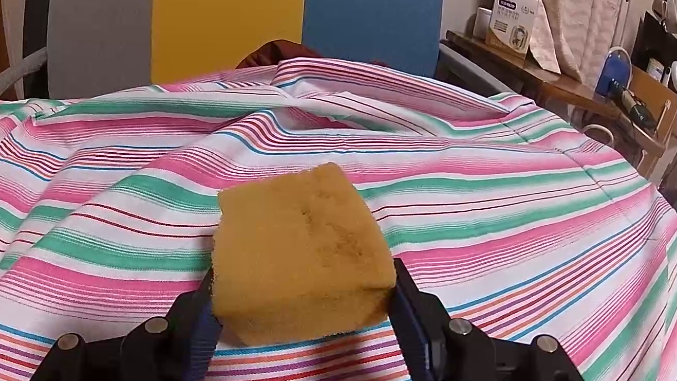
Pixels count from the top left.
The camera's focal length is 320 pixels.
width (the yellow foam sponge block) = 0.06 m
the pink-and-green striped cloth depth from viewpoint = 0.23 m
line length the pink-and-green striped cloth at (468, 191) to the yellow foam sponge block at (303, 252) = 0.18 m
